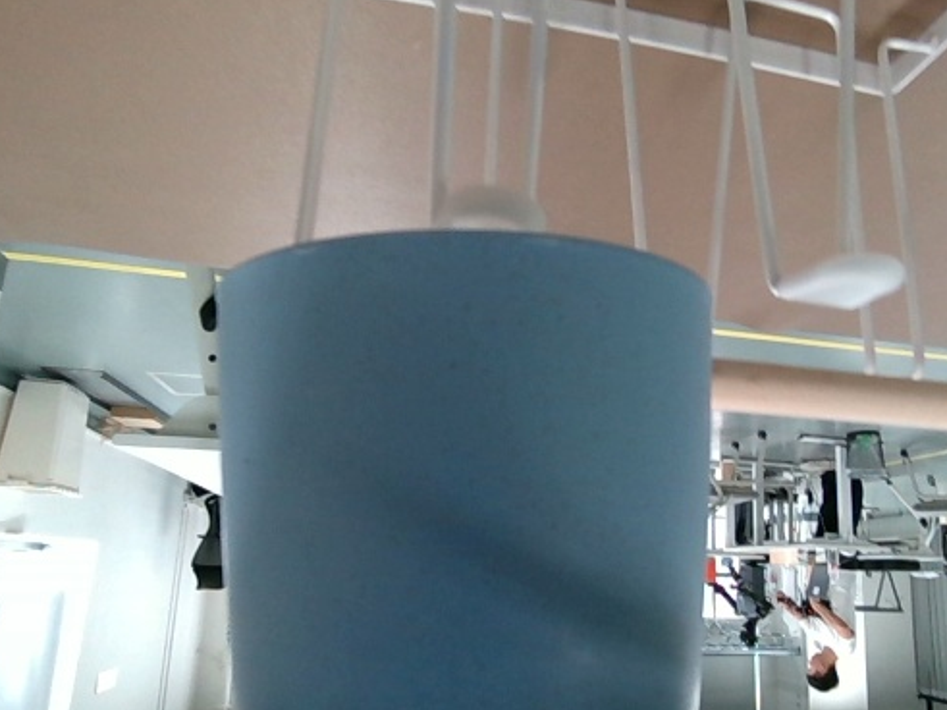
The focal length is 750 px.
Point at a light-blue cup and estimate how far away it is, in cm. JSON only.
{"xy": [471, 546], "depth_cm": 8.6}
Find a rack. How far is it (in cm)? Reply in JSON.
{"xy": [822, 282], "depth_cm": 16.3}
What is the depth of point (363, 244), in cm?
8.4
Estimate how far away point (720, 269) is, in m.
0.536
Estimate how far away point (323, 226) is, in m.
0.487
